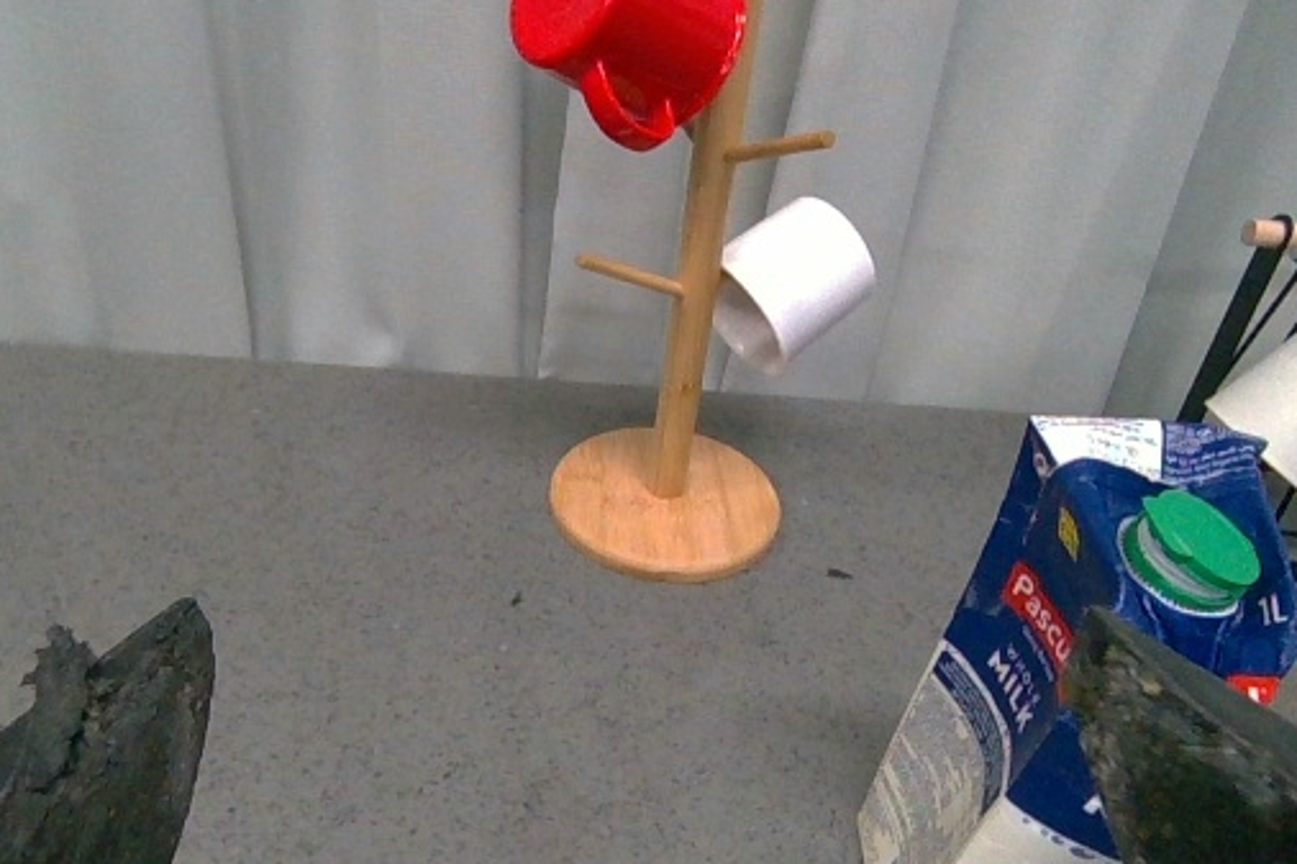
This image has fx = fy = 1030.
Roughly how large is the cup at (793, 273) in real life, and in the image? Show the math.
Actual size ≈ 9.2 cm
Edges: (723, 335), (851, 224)
Size in pixels = √((851 - 723)² + (335 - 224)²) = 169 px
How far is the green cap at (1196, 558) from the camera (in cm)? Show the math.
Actual size ≈ 3.2 cm
Edges: (1143, 514), (1242, 596)
Size in pixels = √((1242 - 1143)² + (596 - 514)²) = 129 px
Distance from the camera = focal length × actual size / size in pixels = 1030 × 3.2 / 129 = 25.6 cm
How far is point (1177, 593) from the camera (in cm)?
26.1
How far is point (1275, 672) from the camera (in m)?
0.253
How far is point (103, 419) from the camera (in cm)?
63.4
